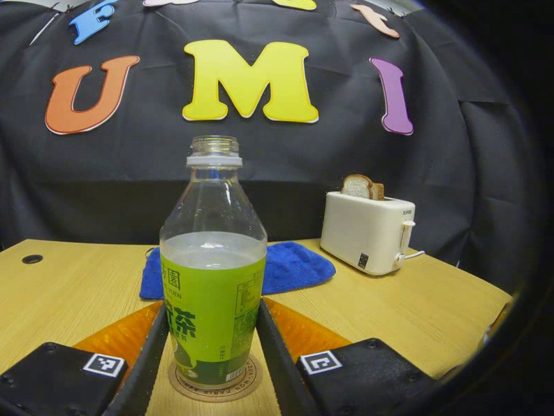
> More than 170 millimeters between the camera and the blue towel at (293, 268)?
Yes
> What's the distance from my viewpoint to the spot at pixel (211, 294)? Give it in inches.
3.3 inches or so.
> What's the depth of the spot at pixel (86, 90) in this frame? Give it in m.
0.351 meters or so.
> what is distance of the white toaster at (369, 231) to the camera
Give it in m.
Maybe 0.381 meters.
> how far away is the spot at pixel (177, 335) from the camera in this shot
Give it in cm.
9.1 centimeters, roughly.
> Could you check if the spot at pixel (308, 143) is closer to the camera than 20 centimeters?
No
